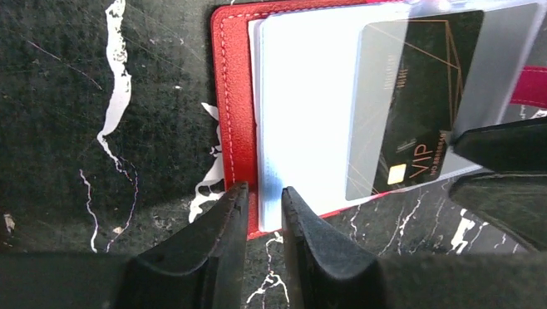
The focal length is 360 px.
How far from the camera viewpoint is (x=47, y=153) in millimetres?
119

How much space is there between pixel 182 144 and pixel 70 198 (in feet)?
0.148

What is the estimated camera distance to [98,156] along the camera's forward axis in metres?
0.127

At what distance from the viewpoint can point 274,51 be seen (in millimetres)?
121

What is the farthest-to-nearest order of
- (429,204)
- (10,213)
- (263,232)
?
1. (429,204)
2. (263,232)
3. (10,213)

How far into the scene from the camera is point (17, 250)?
133 mm

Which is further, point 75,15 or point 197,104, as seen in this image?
point 197,104

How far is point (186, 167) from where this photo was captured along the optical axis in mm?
143

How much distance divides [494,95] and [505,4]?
0.043 m

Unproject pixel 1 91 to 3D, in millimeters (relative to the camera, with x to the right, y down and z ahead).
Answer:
(-81, -19, 104)

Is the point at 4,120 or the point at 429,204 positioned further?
the point at 429,204

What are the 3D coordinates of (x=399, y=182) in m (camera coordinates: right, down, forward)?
(0.063, 0.014, 0.180)

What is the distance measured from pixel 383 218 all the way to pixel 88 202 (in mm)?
157

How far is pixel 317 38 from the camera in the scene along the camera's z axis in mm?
125

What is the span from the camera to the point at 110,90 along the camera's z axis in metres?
0.117

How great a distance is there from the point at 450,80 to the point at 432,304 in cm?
14.6

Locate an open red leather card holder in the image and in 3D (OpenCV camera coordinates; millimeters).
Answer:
(233, 96), at (-14, -21, 128)

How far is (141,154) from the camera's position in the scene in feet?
0.435
